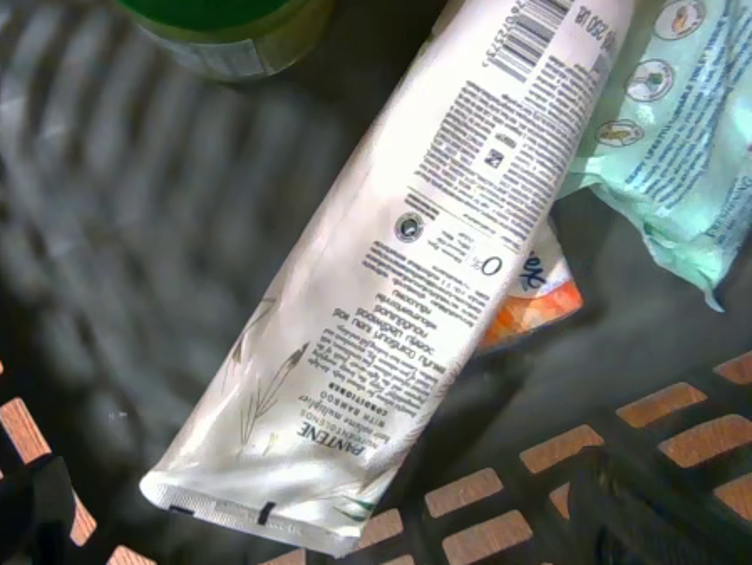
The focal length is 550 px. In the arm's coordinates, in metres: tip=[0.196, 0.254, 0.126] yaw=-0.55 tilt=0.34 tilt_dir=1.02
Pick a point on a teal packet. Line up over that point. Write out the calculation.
Teal packet: pixel (734, 54)
Spot straight below the gripper: (321, 390)
Gap right in the image ≈ 0.117 m
Gap up in the image ≈ 0.094 m
Image right, in the arm's axes = (cos(yaw), sin(yaw)) = (cos(-0.55), sin(-0.55)) = (0.853, -0.523)
Image up, in the arm's axes = (-sin(yaw), cos(yaw)) = (0.523, 0.853)
Move = gap right × image right + gap up × image up = 0.117 × (0.853, -0.523) + 0.094 × (0.523, 0.853) = (0.149, 0.019) m
Target = tip + move = (0.196, 0.254) + (0.149, 0.019) = (0.345, 0.273) m
Distance to move = √(0.149² + 0.019²) = 0.150 m
Lined up already (within 0.02 m)? 0.150 ≥ 0.02, so no
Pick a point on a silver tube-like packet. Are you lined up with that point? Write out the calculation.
Silver tube-like packet: pixel (354, 346)
Spot straight below the gripper: (321, 390)
Gap right in the image ≈ 0.009 m
Gap up in the image ≈ 0.012 m
Image right, in the arm's axes = (cos(yaw), sin(yaw)) = (cos(-0.55), sin(-0.55)) = (0.853, -0.523)
Image up, in the arm's axes = (-sin(yaw), cos(yaw)) = (0.523, 0.853)
Move = gap right × image right + gap up × image up = 0.009 × (0.853, -0.523) + 0.012 × (0.523, 0.853) = (0.014, 0.006) m
Target = tip + move = (0.196, 0.254) + (0.014, 0.006) = (0.210, 0.260) m
Distance to move = √(0.014² + 0.006²) = 0.015 m
Lined up (within 0.02 m)? 0.015 < 0.02, so yes
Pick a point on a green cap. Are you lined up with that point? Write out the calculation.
Green cap: pixel (240, 10)
Spot straight below the gripper: (321, 390)
Gap right in the image ≈ -0.020 m
Gap up in the image ≈ 0.096 m
Image right, in the arm's axes = (cos(yaw), sin(yaw)) = (cos(-0.55), sin(-0.55)) = (0.853, -0.523)
Image up, in the arm's axes = (-sin(yaw), cos(yaw)) = (0.523, 0.853)
Move = gap right × image right + gap up × image up = -0.020 × (0.853, -0.523) + 0.096 × (0.523, 0.853) = (0.033, 0.092) m
Target = tip + move = (0.196, 0.254) + (0.033, 0.092) = (0.229, 0.346) m
Distance to move = √(0.033² + 0.092²) = 0.098 m
Lined up (within 0.02 m)? 0.098 ≥ 0.02, so no
